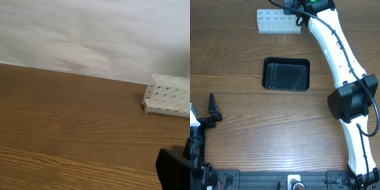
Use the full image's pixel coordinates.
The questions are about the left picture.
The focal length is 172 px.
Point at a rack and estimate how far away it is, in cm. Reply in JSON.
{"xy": [183, 97], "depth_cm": 43.1}
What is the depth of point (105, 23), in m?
0.54
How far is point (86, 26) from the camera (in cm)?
55.1
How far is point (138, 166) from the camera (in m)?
0.31
